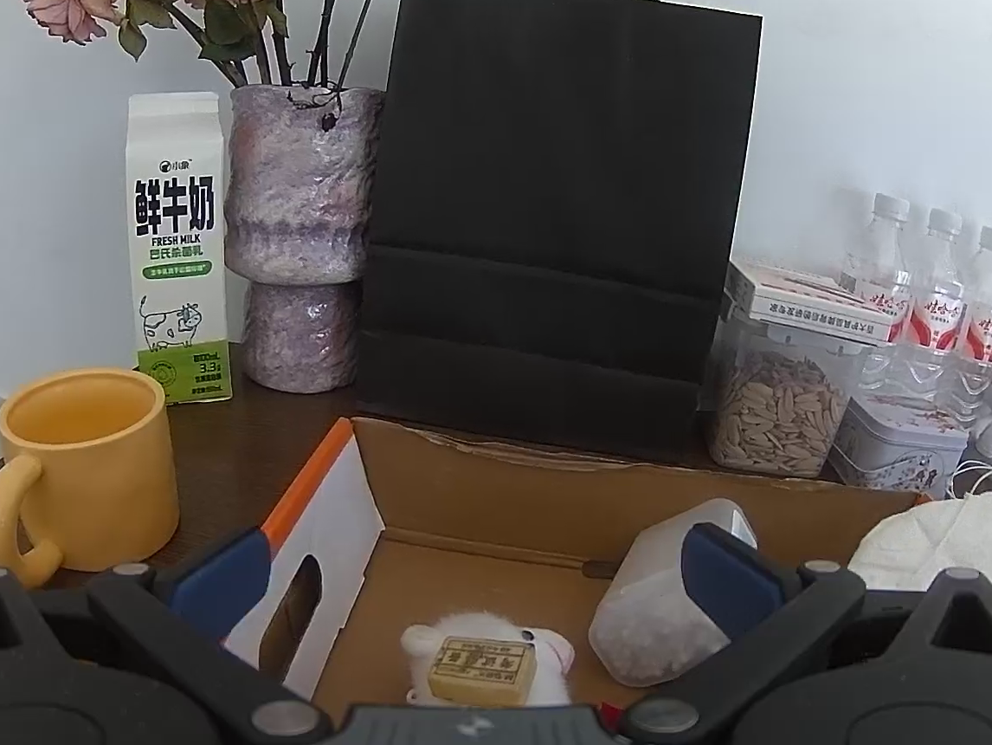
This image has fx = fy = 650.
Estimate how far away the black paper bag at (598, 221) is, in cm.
45.0
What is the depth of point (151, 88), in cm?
54.4
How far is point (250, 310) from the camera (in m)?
0.501
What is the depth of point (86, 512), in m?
0.265
